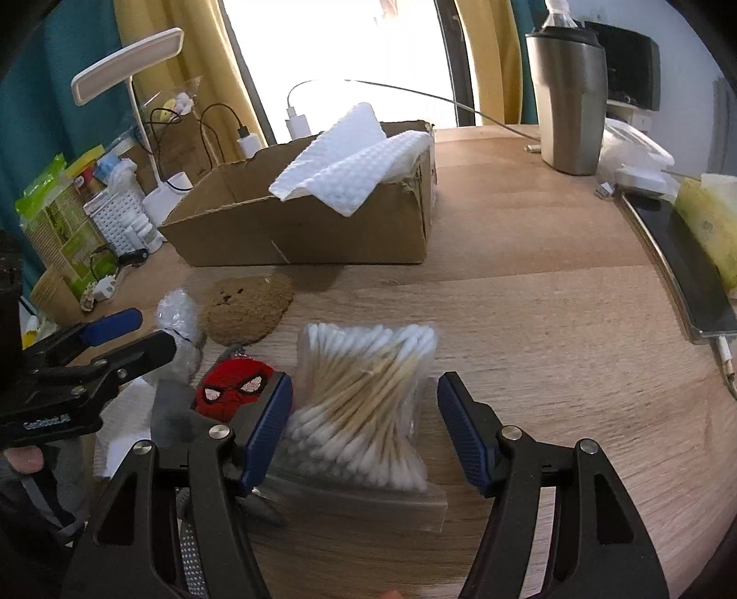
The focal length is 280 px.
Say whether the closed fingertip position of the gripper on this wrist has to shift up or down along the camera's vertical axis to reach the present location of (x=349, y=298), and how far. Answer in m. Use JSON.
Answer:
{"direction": "up", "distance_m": 0.038}

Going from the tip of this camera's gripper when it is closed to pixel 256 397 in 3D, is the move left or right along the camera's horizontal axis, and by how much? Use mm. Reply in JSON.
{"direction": "left", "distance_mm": 54}

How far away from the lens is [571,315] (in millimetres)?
133

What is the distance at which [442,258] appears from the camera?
0.190 meters

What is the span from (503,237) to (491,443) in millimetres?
163

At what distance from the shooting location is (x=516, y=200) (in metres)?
0.215

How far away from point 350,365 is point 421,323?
5.4 centimetres

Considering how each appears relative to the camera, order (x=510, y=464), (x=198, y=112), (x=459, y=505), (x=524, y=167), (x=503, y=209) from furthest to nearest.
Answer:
(x=198, y=112) > (x=524, y=167) > (x=503, y=209) > (x=459, y=505) > (x=510, y=464)

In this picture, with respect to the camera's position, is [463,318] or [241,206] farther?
[241,206]

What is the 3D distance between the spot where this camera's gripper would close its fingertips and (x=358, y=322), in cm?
4.9

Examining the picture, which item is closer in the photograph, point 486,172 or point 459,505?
point 459,505

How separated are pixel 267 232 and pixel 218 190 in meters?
0.175

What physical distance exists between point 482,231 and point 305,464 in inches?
7.55

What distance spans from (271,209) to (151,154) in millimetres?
360

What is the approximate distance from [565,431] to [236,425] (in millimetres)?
137

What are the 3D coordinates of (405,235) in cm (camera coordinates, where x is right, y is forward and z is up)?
(2.5, 17.1, 4.0)

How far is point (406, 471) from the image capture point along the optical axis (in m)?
0.099

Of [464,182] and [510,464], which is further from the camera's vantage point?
[464,182]

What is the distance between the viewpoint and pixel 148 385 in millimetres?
173

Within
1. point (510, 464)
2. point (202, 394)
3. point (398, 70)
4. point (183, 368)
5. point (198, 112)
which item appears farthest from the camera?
point (398, 70)

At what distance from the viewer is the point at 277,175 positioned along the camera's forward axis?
29.2 cm

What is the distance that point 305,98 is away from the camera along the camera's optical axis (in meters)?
1.023

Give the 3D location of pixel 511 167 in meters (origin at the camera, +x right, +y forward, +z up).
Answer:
(0.163, 0.257, 0.147)

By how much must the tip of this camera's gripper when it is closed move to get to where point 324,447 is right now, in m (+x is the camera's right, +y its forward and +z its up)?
(-0.017, -0.024, -0.023)

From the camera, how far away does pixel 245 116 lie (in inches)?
18.44

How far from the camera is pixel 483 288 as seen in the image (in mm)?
164

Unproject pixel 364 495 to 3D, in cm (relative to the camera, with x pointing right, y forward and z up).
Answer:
(0.0, 10.4, -8.6)
